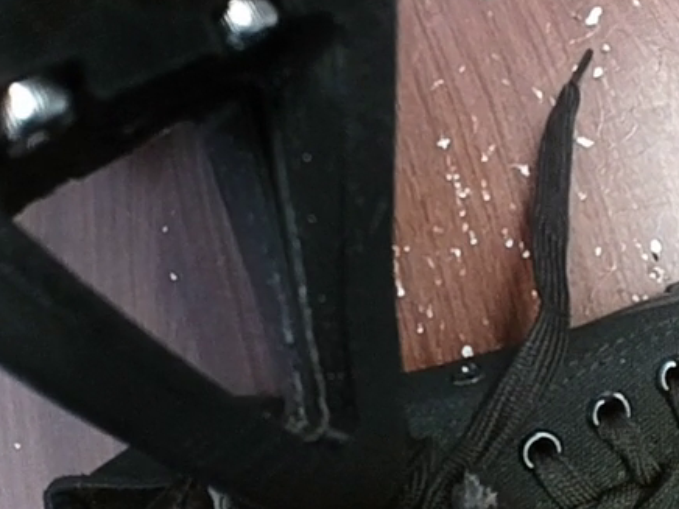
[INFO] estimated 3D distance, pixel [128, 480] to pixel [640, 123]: 0.182 m
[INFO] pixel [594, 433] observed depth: 0.096 m
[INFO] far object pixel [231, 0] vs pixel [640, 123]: Pixel [640, 123]
